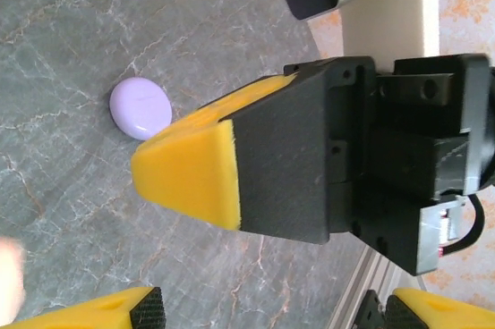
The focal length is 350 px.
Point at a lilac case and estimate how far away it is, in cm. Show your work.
Pixel: (140, 107)
Edge pixels: (114, 123), (163, 91)
Apparent size = √((163 - 114)² + (123 - 91)²) = 59 px
True size ≈ 4.7 cm
Depth = focal length · true size / apparent size = 350 · 4.7 / 59 = 27.9 cm
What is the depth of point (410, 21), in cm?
12.3
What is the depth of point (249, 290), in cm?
34.6
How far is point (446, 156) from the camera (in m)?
0.10
